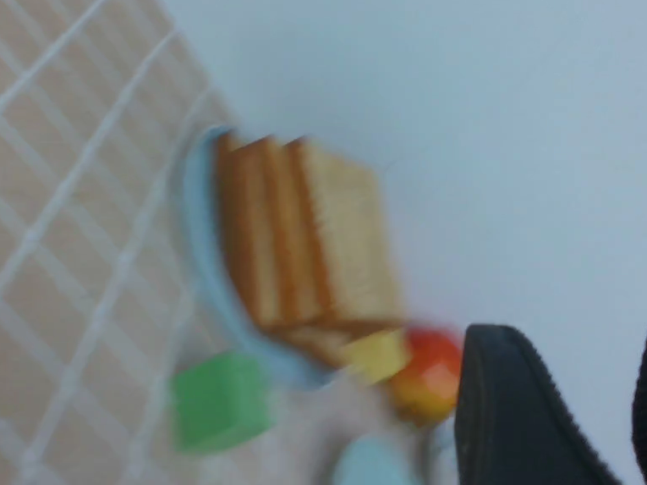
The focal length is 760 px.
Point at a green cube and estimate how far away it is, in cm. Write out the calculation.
Location: (221, 388)
Edges: (174, 408), (268, 396)
Size in pixels = √((268 − 174)² + (408 − 396)²) = 95 px
Actual size ≈ 4.4 cm
Depth = focal length × actual size / size in pixels = 760 × 4.4 / 95 = 35.2 cm
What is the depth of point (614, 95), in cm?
56.9
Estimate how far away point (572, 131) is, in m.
0.587
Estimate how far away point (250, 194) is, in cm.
44.9
